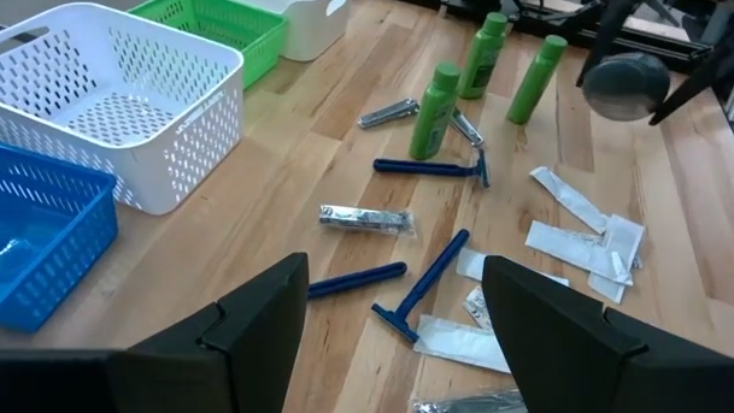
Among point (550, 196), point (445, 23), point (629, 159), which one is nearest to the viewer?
point (550, 196)

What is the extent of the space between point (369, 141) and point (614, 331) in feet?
1.193

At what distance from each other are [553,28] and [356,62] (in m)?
0.346

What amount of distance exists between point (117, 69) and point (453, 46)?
0.435 meters

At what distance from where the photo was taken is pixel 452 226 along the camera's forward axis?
0.353m

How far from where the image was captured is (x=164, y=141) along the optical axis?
27.4 cm

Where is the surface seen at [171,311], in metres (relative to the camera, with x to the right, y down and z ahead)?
(-0.138, 0.074, 0.273)

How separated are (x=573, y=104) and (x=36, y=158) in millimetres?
566

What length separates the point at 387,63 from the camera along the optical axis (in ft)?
1.718

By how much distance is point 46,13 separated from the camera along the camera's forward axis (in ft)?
1.128

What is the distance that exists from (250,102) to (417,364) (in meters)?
0.324

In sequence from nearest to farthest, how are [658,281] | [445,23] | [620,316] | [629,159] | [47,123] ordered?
1. [620,316]
2. [47,123]
3. [658,281]
4. [629,159]
5. [445,23]

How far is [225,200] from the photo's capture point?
1.122 ft

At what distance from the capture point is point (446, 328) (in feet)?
0.939

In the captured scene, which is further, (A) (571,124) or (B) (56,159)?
(A) (571,124)

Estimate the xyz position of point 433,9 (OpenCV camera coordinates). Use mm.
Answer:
(111, -330, 653)

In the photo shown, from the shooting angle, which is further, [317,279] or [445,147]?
[445,147]

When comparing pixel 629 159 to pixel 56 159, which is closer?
pixel 56 159

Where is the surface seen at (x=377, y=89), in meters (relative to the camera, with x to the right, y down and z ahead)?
(0.013, -0.143, 0.481)

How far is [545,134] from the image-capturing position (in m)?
0.461

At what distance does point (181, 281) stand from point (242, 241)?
55 millimetres

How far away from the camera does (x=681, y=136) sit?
0.494m

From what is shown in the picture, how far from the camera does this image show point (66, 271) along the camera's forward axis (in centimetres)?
25.8
